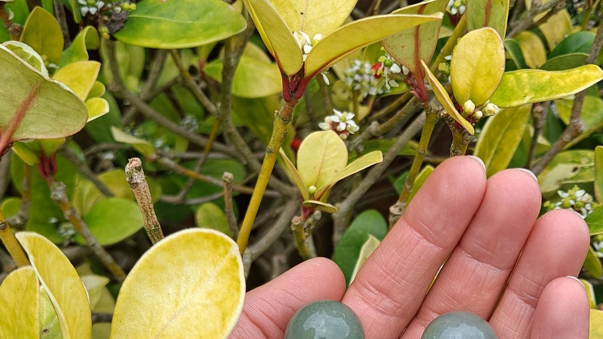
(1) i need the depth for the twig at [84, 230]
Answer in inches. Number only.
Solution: 11.2
